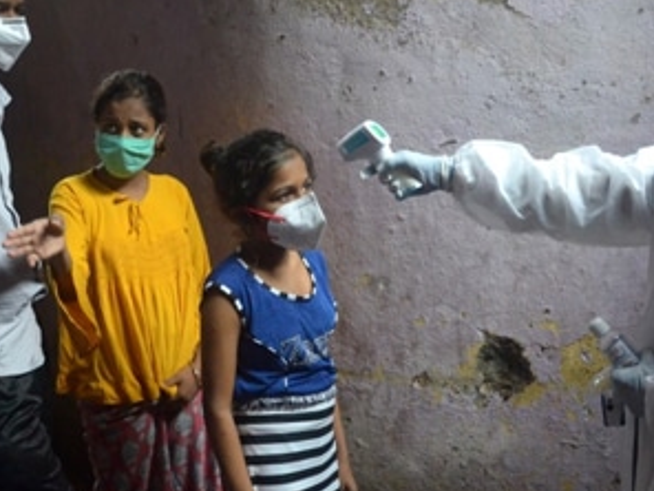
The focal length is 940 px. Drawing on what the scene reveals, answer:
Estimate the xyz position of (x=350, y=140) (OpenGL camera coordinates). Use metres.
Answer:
(0.05, 0.21, -1.91)

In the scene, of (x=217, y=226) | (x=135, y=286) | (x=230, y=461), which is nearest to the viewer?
(x=230, y=461)

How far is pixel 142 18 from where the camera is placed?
272cm

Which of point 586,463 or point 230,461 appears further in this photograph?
point 586,463

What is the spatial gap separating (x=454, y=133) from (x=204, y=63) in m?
0.72

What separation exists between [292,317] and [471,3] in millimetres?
932

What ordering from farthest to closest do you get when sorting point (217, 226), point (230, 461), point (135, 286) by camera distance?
point (217, 226) > point (135, 286) > point (230, 461)

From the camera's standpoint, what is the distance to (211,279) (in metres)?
1.90

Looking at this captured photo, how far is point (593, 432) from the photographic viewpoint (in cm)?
239

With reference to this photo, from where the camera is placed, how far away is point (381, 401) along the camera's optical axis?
251 centimetres

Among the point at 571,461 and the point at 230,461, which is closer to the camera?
the point at 230,461

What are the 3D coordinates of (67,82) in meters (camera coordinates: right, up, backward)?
(-0.85, 0.53, -3.05)

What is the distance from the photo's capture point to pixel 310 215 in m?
1.91

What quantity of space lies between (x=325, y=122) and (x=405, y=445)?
88 centimetres

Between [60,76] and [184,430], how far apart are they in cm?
142

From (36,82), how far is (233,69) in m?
0.99

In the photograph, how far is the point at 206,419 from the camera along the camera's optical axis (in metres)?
1.89

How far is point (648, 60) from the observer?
2.26 meters

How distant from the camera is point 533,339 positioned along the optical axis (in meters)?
2.38

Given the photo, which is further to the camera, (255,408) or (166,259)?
(166,259)

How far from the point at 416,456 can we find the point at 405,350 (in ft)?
0.95

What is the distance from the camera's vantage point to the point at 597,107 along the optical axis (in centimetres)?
229

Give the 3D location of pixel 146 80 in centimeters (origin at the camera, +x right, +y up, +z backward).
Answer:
(-44, 40, -228)
